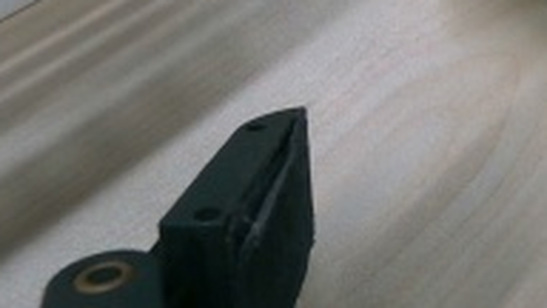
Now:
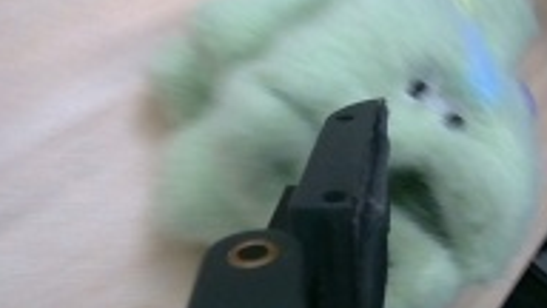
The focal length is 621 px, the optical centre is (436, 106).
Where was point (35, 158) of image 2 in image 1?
out of view
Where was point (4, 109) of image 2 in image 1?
out of view
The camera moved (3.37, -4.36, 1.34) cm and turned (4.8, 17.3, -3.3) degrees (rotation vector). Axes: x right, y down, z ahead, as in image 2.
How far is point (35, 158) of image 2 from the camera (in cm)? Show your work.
In image 1: out of view, so can't triangulate
Depth ~ 13.7 cm
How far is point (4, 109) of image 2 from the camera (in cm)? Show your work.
In image 1: out of view, so can't triangulate
Depth ~ 13.8 cm
